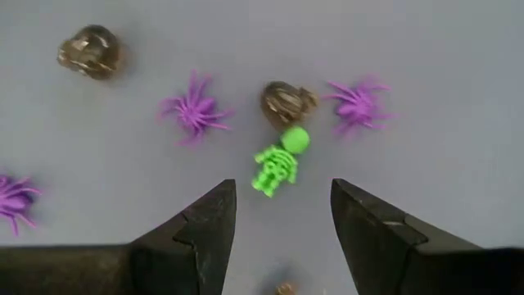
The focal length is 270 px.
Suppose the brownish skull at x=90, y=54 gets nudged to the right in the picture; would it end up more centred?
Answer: yes
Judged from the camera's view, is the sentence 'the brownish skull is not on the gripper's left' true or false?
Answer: false
